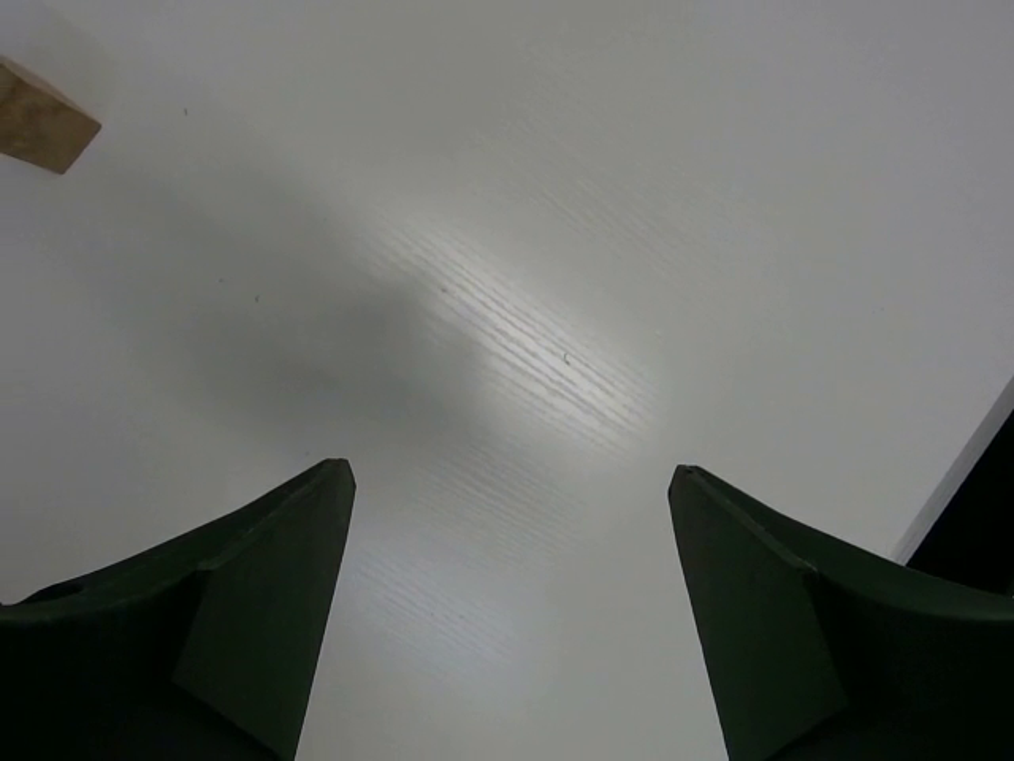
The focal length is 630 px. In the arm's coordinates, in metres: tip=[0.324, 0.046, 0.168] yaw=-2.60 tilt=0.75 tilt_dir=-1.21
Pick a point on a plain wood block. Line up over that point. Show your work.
Plain wood block: pixel (43, 130)
Where the gripper would land: (452, 389)
Gap right in the image ~ -0.168 m
Gap up in the image ~ 0.116 m
Image right, in the arm's axes = (cos(yaw), sin(yaw)) = (cos(-2.60), sin(-2.60)) = (-0.857, -0.516)
Image up, in the arm's axes = (-sin(yaw), cos(yaw)) = (0.516, -0.857)
Move = gap right * image right + gap up * image up = -0.168 * (-0.857, -0.516) + 0.116 * (0.516, -0.857) = (0.204, -0.013) m
Target = tip + move = (0.324, 0.046) + (0.204, -0.013) = (0.528, 0.033) m
Length of the move = sqrt(0.204**2 + (-0.013)**2) = 0.204 m
Already lined up (within 0.02 m)? 0.204 >= 0.02, so no
